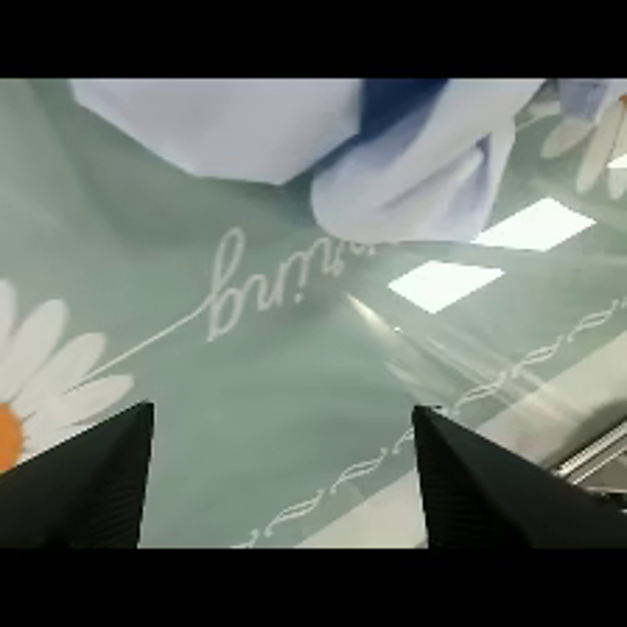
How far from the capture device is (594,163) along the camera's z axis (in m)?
0.300

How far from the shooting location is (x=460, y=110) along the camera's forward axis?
0.840ft

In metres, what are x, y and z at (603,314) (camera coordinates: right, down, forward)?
(0.156, -0.005, 0.337)

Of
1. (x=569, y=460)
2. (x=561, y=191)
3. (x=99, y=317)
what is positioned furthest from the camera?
(x=569, y=460)

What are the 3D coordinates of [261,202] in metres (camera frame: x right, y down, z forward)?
(-0.011, -0.045, 0.248)

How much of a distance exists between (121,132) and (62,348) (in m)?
0.078

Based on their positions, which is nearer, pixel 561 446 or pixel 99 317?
pixel 99 317

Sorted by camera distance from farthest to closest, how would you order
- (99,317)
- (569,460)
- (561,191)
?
(569,460), (561,191), (99,317)

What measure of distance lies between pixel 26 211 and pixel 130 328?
0.177 feet

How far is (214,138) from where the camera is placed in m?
0.232

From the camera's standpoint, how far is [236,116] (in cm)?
23.3

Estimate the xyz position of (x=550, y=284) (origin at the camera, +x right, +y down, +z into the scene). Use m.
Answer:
(0.121, -0.019, 0.316)

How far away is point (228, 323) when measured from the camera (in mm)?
259

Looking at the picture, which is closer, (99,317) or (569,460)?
(99,317)

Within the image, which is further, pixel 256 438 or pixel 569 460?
pixel 569 460

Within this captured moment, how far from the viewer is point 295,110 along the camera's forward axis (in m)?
0.238

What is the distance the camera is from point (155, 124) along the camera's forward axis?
0.734ft

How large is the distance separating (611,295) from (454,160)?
128 millimetres

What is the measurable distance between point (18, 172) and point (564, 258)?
237 mm

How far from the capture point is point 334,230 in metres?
0.256

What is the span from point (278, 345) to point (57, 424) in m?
0.088

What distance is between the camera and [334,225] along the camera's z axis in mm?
255

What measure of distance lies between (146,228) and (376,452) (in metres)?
0.149
